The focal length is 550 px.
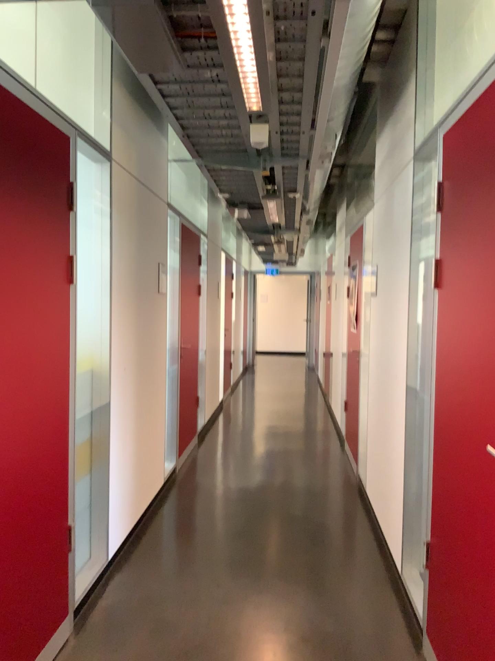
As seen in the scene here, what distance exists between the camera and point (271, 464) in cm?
490

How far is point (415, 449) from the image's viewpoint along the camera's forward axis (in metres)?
2.44

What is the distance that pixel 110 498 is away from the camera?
281 centimetres

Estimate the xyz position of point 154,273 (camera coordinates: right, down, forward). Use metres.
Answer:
(-0.66, -0.39, 3.89)

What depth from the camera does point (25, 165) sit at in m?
2.01

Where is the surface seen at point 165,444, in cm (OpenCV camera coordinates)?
(-65, 90, 431)

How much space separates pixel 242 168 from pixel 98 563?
2751 mm

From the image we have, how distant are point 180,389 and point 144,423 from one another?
3.30 feet

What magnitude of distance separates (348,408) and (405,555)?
2296mm

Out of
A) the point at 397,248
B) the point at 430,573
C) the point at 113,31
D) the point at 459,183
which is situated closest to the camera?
the point at 113,31

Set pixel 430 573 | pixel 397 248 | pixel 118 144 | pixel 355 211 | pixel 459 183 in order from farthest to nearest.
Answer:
pixel 355 211, pixel 397 248, pixel 118 144, pixel 430 573, pixel 459 183

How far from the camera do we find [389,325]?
3469 mm

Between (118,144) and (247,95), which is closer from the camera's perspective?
(247,95)

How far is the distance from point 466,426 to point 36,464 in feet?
5.14

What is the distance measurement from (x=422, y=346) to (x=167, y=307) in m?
2.36

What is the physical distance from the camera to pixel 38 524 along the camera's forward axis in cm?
211

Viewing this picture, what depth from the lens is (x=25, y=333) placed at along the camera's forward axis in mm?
2070

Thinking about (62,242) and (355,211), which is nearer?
(62,242)

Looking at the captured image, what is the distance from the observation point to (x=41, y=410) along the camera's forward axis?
2.16 m

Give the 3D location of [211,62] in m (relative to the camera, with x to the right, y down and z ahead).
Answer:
(-0.14, -0.97, 2.02)

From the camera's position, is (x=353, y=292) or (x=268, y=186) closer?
(x=268, y=186)

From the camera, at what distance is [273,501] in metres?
4.18

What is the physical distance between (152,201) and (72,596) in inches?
94.0
